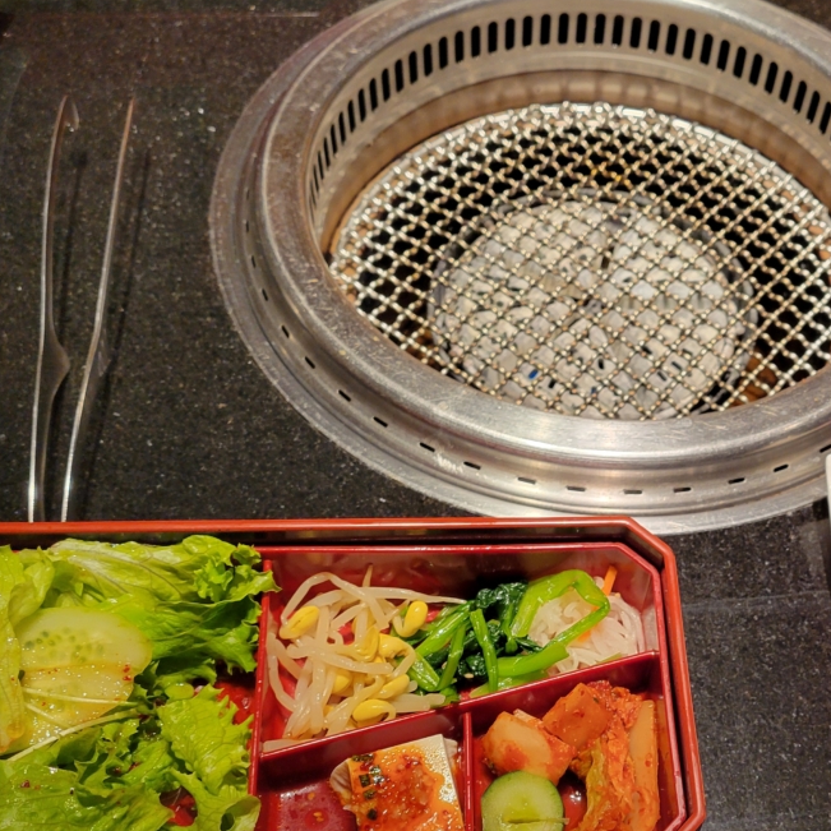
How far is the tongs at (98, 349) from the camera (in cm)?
49.9
